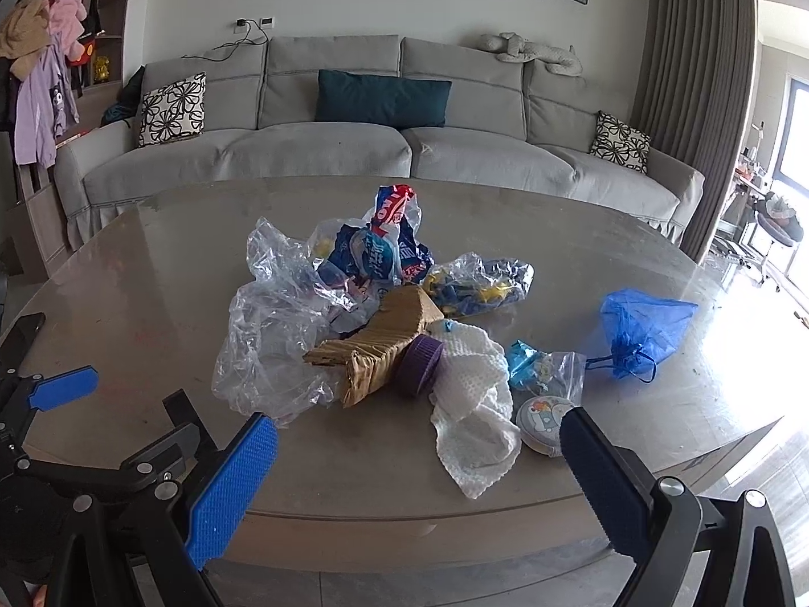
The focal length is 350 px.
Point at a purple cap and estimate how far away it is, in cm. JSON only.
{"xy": [419, 366], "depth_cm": 24.3}
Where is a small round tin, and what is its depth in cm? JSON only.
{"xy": [544, 418], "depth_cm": 24.4}
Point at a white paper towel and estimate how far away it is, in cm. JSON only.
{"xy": [476, 429], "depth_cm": 23.6}
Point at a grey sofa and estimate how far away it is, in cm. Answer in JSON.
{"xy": [362, 138], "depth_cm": 122.9}
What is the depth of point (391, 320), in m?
0.28
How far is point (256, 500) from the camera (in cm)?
18.6
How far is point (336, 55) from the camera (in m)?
1.45
